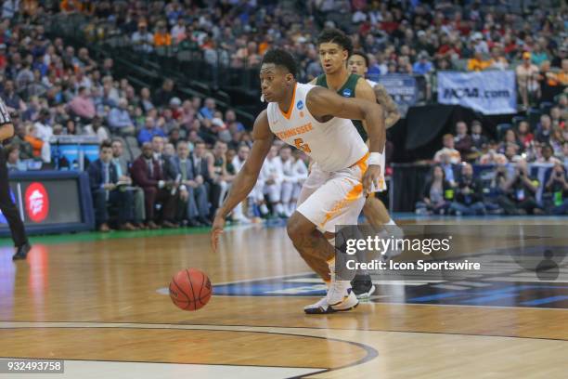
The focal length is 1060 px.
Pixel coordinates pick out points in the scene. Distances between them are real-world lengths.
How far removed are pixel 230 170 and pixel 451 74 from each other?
7.12 metres

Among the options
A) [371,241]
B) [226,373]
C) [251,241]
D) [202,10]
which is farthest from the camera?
[202,10]

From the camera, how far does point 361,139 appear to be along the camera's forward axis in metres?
8.13

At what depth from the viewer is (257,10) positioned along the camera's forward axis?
107 ft

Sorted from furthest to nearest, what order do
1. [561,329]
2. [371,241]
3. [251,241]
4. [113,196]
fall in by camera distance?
[113,196] > [251,241] > [371,241] > [561,329]

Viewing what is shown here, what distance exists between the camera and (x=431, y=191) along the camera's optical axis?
24.1 meters

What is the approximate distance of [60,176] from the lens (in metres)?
18.7

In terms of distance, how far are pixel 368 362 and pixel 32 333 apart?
2.52 meters

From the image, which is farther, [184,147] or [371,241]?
[184,147]

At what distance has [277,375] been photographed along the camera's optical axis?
17.4ft

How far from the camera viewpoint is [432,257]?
39.0 feet

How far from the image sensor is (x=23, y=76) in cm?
2269

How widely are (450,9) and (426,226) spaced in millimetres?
18202

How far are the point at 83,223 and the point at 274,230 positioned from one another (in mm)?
3483

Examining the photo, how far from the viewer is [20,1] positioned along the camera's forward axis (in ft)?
88.4

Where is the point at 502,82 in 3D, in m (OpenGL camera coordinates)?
(5.44, 2.67, -26.33)

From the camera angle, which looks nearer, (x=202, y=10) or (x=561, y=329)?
(x=561, y=329)

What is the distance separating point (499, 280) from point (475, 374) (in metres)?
4.71

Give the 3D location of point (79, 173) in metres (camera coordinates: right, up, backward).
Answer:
(-3.70, 0.29, -19.11)

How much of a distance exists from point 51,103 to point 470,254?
12294 mm

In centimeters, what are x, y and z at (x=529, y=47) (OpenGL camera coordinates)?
(689, 397, -2972)

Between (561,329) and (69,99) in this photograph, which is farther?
(69,99)

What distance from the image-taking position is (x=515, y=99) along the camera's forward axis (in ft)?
86.7
